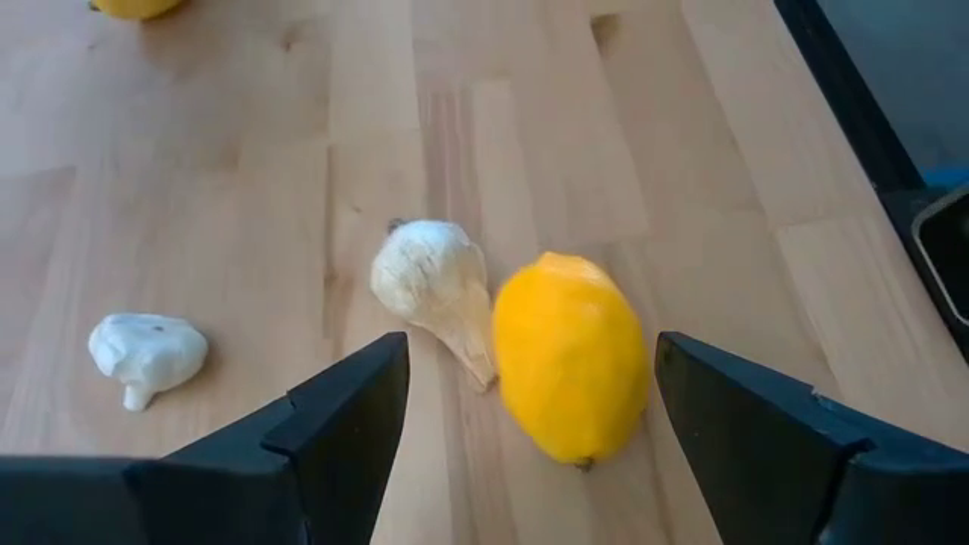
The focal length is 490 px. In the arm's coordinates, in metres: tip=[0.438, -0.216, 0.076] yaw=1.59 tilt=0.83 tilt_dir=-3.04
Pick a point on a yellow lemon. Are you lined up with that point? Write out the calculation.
Yellow lemon: pixel (570, 348)
Spot straight below the gripper: (535, 399)
Offset right in the picture: about 0.010 m
Offset up in the picture: about 0.013 m
Picture right, in the arm's axes = (cos(yaw), sin(yaw)) = (cos(1.59), sin(1.59)) = (-0.019, 1.000)
Picture up, in the arm's axes = (-sin(yaw), cos(yaw)) = (-1.000, -0.019)
Move = offset right * picture right + offset up * picture up = 0.010 * (-0.019, 1.000) + 0.013 * (-1.000, -0.019) = (-0.013, 0.010) m
Goal = tip + move = (0.438, -0.216) + (-0.013, 0.010) = (0.425, -0.206) m
Length of the move = sqrt((-0.013)^2 + 0.010^2) = 0.016 m
Lined up (within 0.02 m)? 0.016 < 0.02, so yes
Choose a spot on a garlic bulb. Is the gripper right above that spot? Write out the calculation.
Garlic bulb: pixel (429, 273)
Spot straight below the gripper: (535, 399)
Offset right in the picture: about -0.034 m
Offset up in the picture: about 0.044 m
Picture right, in the arm's axes = (cos(yaw), sin(yaw)) = (cos(1.59), sin(1.59)) = (-0.019, 1.000)
Picture up, in the arm's axes = (-sin(yaw), cos(yaw)) = (-1.000, -0.019)
Move = offset right * picture right + offset up * picture up = -0.034 * (-0.019, 1.000) + 0.044 * (-1.000, -0.019) = (-0.043, -0.035) m
Goal = tip + move = (0.438, -0.216) + (-0.043, -0.035) = (0.395, -0.251) m
Length of the move = sqrt((-0.043)^2 + (-0.035)^2) = 0.055 m
Lined up (within 0.02 m)? 0.055 >= 0.02, so no
